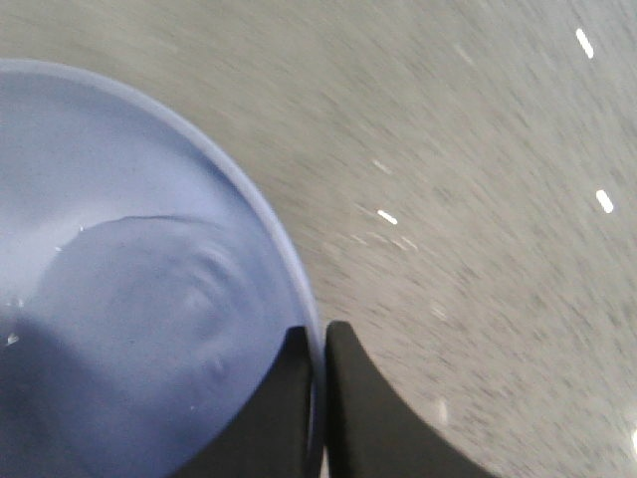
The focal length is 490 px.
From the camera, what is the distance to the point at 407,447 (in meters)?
0.067

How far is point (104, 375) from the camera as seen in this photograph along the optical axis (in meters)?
0.172

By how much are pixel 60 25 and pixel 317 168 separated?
0.614 feet

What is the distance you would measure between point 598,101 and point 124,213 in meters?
0.221

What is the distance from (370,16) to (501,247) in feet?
0.461

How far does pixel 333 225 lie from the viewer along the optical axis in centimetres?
25.1

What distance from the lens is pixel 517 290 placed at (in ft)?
0.760

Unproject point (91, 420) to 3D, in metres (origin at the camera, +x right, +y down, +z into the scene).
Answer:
(-0.080, 0.066, 0.170)

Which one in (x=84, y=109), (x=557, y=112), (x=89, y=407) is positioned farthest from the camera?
(x=557, y=112)

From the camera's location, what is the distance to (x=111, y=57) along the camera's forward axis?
29.0 centimetres

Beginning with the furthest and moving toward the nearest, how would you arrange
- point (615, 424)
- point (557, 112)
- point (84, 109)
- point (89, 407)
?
point (557, 112) > point (615, 424) > point (89, 407) > point (84, 109)

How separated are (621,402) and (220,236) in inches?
7.56

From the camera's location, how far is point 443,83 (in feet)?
0.829

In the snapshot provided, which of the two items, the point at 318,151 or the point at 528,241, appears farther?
the point at 318,151

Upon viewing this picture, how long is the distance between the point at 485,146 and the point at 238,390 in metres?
0.167

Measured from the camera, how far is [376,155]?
9.96 inches

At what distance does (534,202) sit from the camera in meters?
0.236

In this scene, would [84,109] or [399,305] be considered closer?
[84,109]

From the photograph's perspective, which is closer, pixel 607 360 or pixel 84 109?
pixel 84 109

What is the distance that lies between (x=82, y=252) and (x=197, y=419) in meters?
0.072

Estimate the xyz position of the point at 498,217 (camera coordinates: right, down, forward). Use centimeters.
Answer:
(8.6, -0.5, 23.8)

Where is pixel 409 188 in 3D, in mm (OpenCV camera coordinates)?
(44, -20, 248)

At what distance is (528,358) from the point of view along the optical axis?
0.743ft
